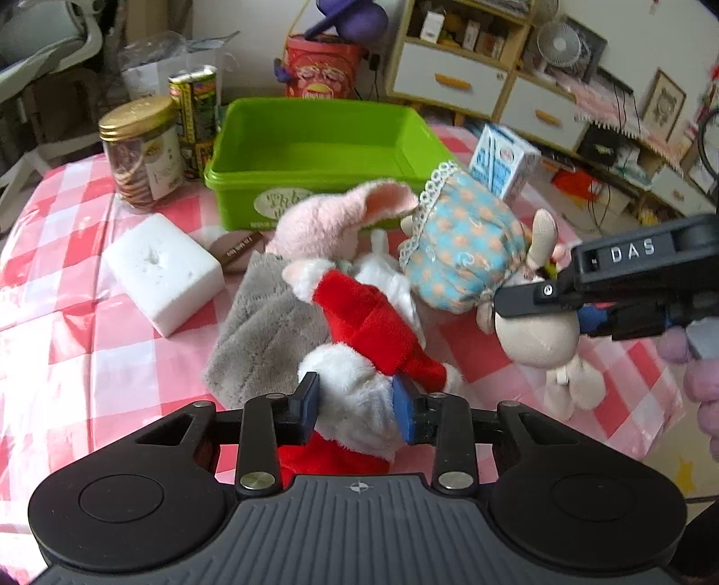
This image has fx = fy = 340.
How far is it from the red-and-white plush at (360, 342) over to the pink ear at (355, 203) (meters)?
0.099
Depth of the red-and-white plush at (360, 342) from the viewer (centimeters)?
14.3
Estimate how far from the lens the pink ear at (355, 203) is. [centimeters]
20.2
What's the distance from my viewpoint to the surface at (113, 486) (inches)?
1.9
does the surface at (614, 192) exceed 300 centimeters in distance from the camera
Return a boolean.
false
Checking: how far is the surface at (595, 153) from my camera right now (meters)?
1.003
